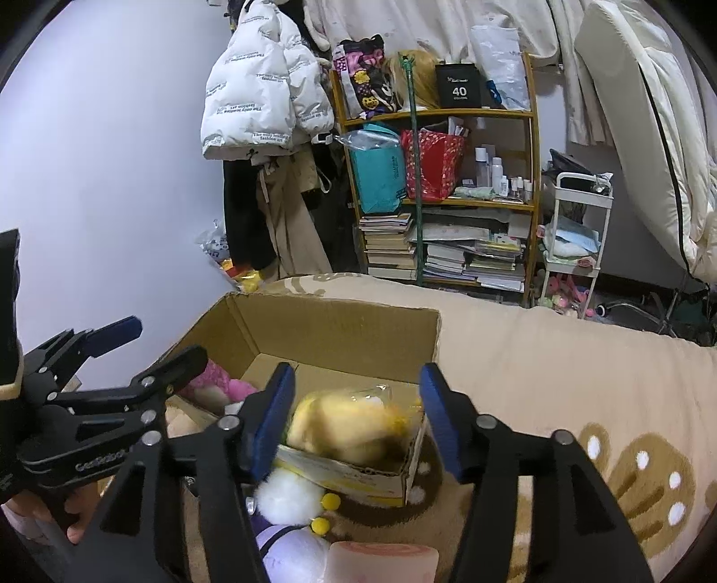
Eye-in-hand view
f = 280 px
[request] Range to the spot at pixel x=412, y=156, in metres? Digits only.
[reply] 0.854
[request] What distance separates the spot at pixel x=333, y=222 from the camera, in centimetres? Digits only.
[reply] 115.7
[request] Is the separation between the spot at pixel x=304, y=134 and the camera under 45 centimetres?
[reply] no
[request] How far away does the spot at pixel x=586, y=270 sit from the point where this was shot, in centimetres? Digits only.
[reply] 63.3
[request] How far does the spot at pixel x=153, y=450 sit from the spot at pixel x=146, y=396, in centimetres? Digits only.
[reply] 5.4
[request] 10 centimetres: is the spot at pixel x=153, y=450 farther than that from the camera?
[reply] no
